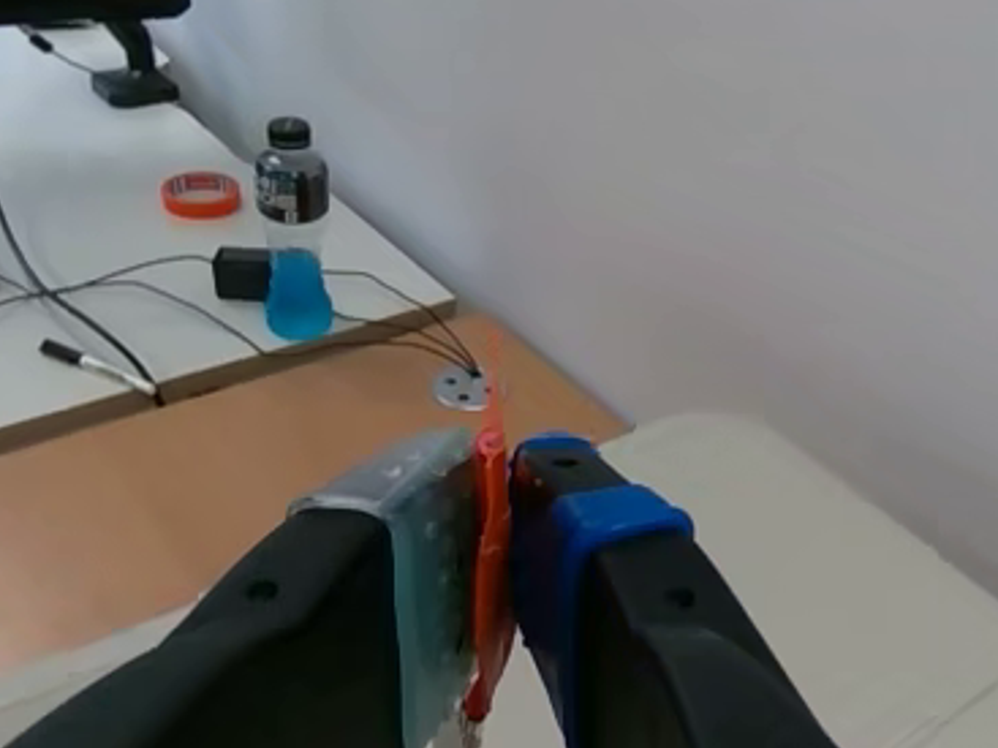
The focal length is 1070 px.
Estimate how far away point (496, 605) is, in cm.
12.6
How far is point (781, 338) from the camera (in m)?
0.88
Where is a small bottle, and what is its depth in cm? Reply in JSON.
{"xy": [292, 170], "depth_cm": 100.7}
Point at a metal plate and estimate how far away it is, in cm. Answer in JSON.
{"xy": [460, 393], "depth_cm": 109.8}
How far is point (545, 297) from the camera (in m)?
1.12
